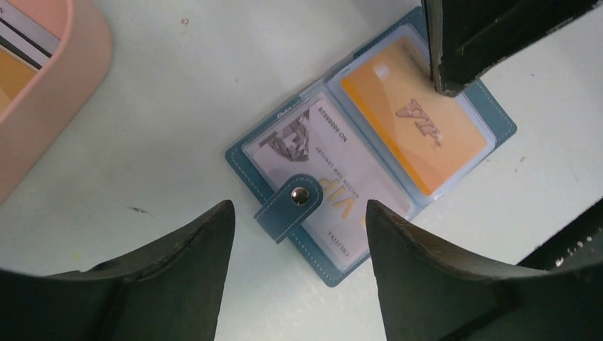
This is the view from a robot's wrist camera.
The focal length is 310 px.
State the distance between the gripper fingertips and the yellow-orange card at (432,136). Measure in cm. Leave out the unit.
9.4
